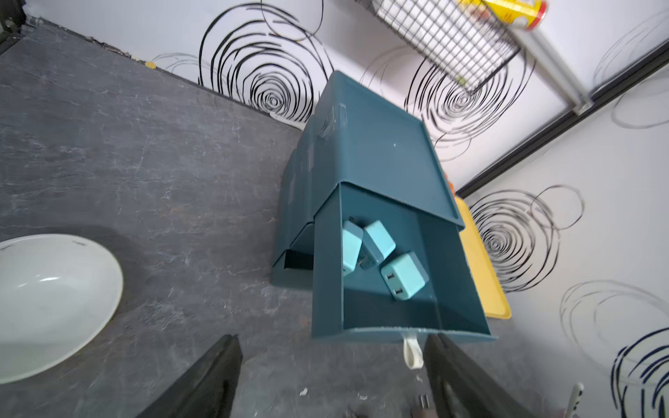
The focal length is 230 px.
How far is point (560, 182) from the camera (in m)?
0.675
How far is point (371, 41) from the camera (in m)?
0.510
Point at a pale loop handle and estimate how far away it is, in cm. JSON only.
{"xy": [412, 349], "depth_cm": 21.6}
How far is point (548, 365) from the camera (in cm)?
61.3
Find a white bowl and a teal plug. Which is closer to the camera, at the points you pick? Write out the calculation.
White bowl: at (61, 276), depth ≈ 24.2 cm
Teal plug: at (405, 275), depth ≈ 27.1 cm
Compare the depths: 24.2 < 27.1
Answer: white bowl
